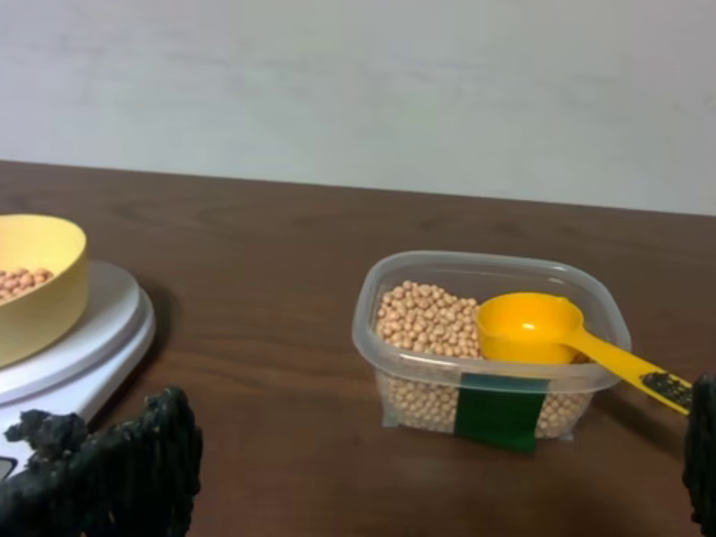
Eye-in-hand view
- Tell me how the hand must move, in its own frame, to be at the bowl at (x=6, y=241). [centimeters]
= 28.4 left, then 5.1 down, then 22.5 forward
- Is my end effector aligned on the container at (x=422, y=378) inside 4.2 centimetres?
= No
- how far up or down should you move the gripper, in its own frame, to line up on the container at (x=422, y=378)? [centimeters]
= 9.1 down
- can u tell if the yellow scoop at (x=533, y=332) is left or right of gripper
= right
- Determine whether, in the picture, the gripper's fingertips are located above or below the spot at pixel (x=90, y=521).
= Above
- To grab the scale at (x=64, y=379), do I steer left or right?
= left
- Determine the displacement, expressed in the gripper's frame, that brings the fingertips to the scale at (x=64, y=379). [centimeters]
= 21.6 left, then 11.0 down, then 15.7 forward
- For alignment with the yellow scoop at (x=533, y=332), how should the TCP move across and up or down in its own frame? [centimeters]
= 5.9 right, then 9.1 down
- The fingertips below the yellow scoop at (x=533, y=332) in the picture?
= Yes
